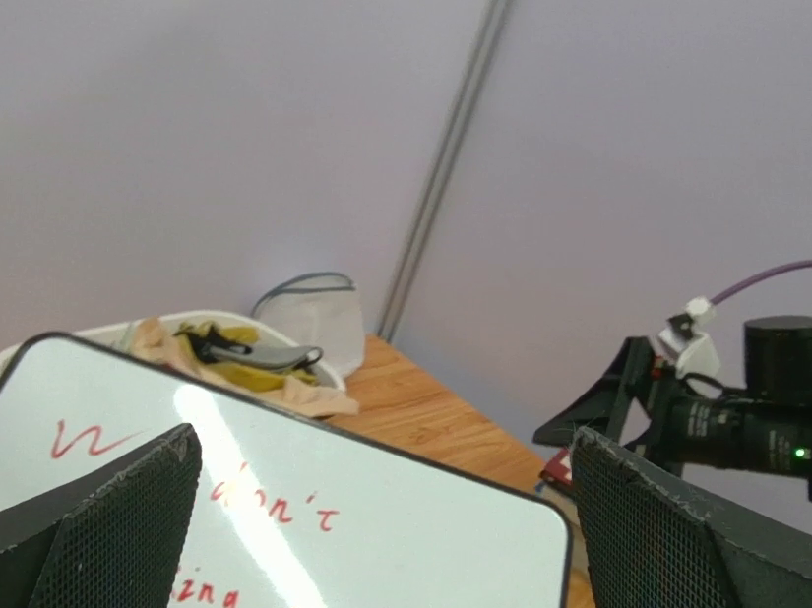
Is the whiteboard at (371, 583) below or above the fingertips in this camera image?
In the camera image, the whiteboard at (371, 583) is below the fingertips.

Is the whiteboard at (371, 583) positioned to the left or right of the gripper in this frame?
Left, as far as I can tell.

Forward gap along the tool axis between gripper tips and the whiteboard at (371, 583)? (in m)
About 0.077 m.

